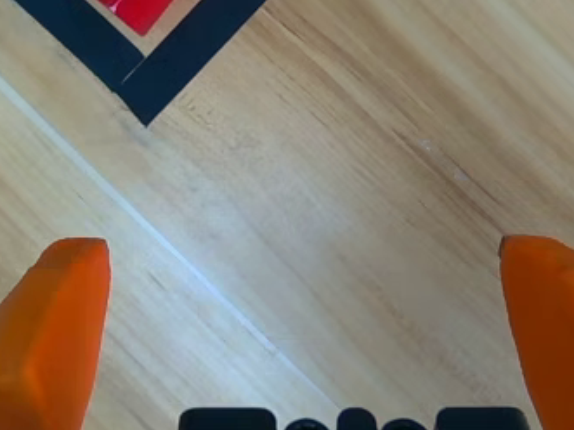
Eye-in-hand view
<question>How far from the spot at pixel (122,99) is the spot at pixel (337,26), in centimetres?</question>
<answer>They're about 9.3 centimetres apart.</answer>
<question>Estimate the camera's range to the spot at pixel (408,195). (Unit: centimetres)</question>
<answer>It's 27.3 centimetres away.</answer>
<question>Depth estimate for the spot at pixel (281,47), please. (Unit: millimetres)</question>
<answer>The camera is 275 millimetres from the spot at pixel (281,47).</answer>
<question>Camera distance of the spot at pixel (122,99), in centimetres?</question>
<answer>Somewhere near 28.0 centimetres.</answer>
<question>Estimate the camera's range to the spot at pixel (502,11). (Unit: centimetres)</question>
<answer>The camera is 26.9 centimetres from the spot at pixel (502,11).</answer>
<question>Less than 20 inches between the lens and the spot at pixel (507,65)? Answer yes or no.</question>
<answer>yes</answer>
